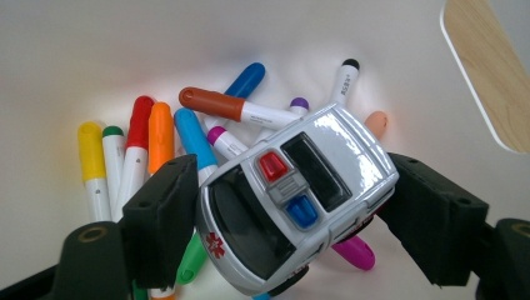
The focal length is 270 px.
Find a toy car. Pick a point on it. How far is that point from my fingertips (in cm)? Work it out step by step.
Where the fingertips would meet: pixel (286, 165), depth ≈ 11.2 cm
Toy car: pixel (295, 194), depth ≈ 7.4 cm
Ahead = object depth − fingertip depth = 7.4 − 11.2 = -3.8 cm
Right of the fingertips ≈ 0.0 cm
Down from the fingertips ≈ 0.6 cm
Distance = √(ahead² + right² + down²) = √((-3.8)² + 0.0² + 0.6²) = 3.8 cm
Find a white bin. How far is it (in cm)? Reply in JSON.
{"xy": [93, 53], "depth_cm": 17.5}
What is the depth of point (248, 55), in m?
0.211
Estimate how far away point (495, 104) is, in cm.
22.0
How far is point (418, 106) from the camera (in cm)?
17.3
